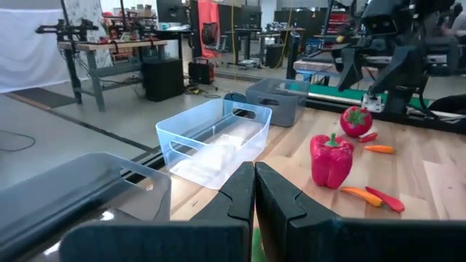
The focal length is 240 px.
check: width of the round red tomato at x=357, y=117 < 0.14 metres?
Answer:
yes
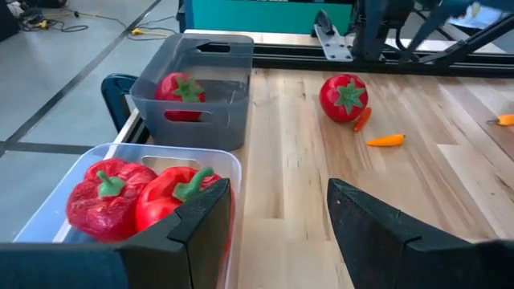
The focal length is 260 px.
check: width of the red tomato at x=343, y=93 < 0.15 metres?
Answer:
yes
